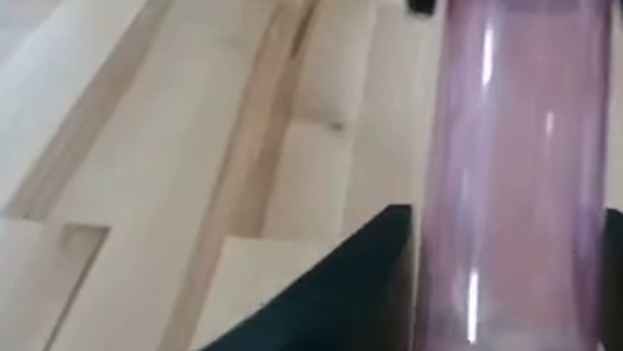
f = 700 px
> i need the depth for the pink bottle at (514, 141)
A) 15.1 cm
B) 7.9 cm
B
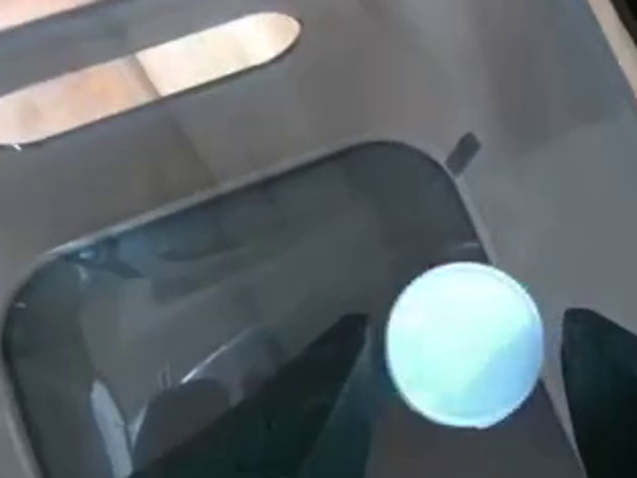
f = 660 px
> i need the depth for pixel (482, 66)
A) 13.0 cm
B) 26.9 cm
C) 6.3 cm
A
